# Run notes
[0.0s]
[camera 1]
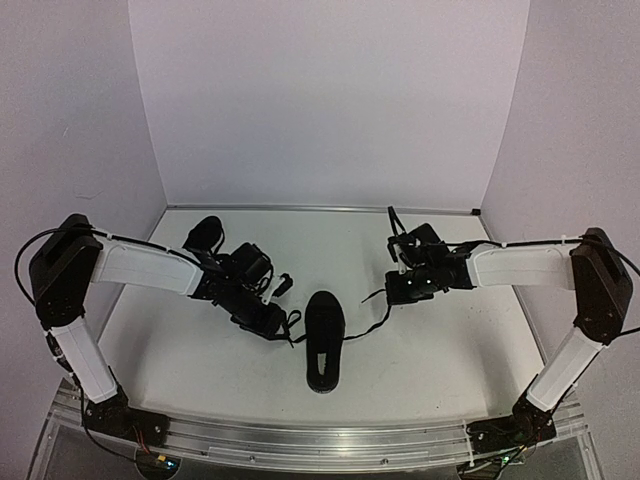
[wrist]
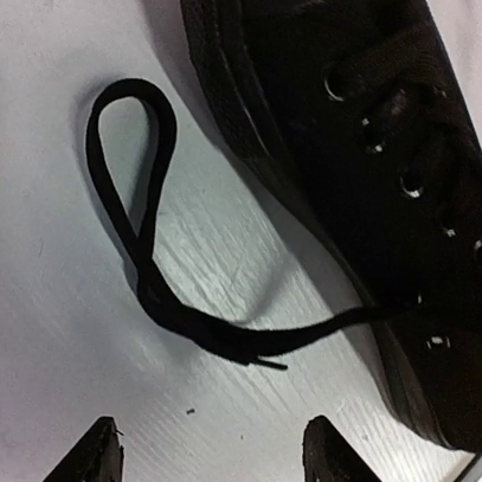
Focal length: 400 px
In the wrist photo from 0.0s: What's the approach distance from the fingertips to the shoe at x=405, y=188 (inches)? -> 1.1 in.
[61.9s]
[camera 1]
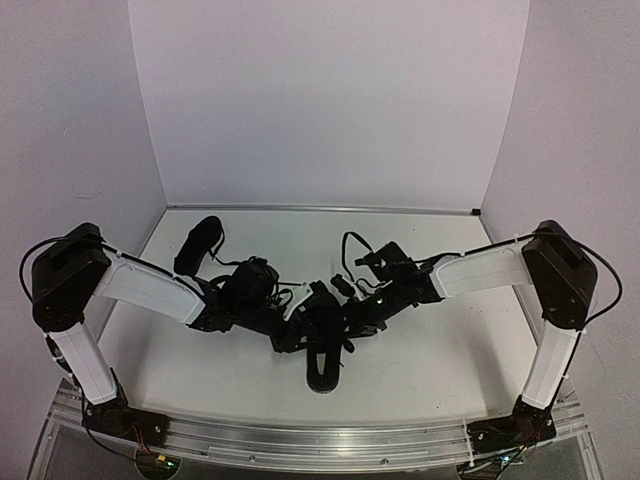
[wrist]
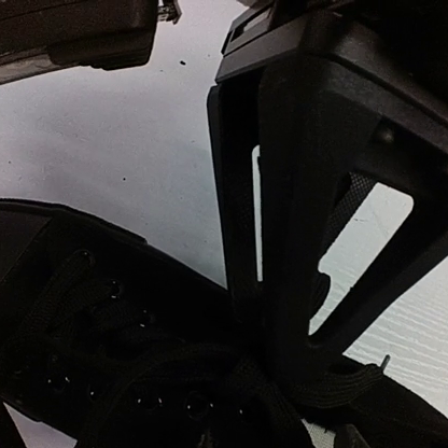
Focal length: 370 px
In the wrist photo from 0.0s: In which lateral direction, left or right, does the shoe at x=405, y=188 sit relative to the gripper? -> Right.
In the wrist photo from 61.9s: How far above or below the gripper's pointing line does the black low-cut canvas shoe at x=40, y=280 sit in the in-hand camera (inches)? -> Up by 1.2 in.
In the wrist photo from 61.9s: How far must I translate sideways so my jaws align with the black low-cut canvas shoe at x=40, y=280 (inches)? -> Left by 3.3 in.
